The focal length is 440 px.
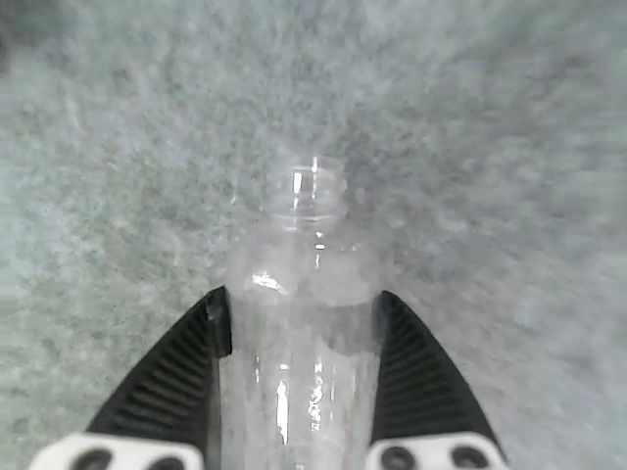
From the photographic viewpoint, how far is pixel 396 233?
15.2cm

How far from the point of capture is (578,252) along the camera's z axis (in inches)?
6.18

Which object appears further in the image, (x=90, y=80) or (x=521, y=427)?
(x=521, y=427)

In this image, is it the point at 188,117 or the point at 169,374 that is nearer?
the point at 169,374

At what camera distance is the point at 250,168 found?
0.463ft

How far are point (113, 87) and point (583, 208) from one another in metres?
0.155

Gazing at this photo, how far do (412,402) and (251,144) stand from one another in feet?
0.292

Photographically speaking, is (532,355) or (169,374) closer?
(169,374)

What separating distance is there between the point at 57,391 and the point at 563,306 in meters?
0.197

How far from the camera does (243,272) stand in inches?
5.23

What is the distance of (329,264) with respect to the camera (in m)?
0.136

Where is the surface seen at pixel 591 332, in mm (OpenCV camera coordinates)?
(103, 37, 171)

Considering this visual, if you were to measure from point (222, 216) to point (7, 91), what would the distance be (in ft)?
0.239

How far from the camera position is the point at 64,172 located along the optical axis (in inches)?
5.56

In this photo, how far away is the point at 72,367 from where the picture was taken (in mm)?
169

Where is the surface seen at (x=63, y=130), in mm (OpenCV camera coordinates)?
(-80, -32, 136)

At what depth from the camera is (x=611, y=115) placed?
13.9 cm

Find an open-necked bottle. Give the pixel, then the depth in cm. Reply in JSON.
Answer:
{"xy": [304, 244], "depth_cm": 13.4}
